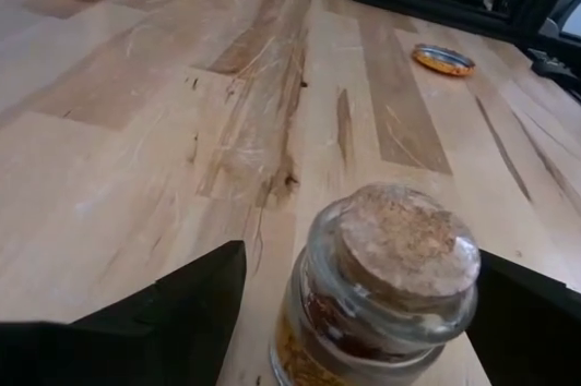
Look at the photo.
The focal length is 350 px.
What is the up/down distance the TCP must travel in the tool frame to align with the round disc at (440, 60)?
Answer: 61 millimeters up.
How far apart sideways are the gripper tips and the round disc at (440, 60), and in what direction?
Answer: 117 millimeters right.
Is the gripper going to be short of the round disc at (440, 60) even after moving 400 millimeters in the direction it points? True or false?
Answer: False.
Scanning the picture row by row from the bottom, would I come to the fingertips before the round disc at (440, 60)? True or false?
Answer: True.
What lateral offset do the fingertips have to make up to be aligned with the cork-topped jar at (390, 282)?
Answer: 7 millimeters right.
